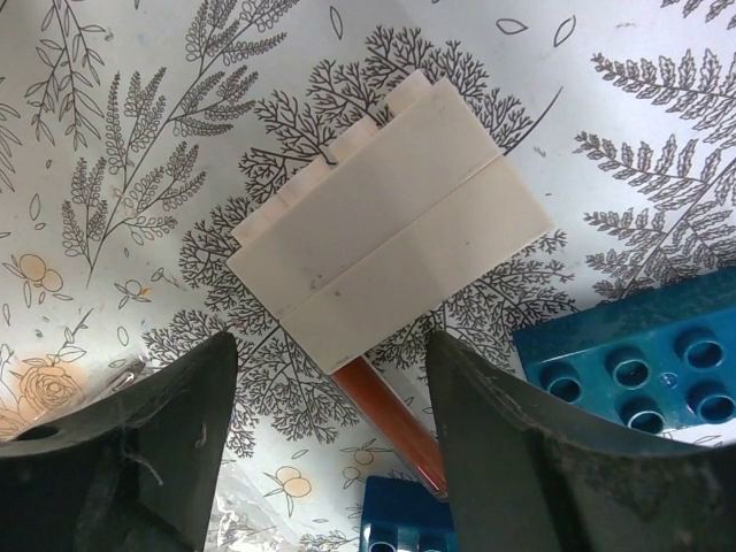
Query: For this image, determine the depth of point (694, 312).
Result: 0.125 metres.
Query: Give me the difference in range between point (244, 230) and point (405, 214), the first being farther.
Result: 0.022 metres.
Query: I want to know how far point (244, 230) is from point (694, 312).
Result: 0.113 metres.
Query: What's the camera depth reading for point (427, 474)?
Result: 0.157 metres.
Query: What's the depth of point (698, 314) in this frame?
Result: 0.124 metres.
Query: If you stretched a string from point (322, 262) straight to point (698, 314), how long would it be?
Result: 0.091 metres.
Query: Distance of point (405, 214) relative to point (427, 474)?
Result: 0.091 metres.
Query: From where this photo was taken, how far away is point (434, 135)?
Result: 0.102 metres.
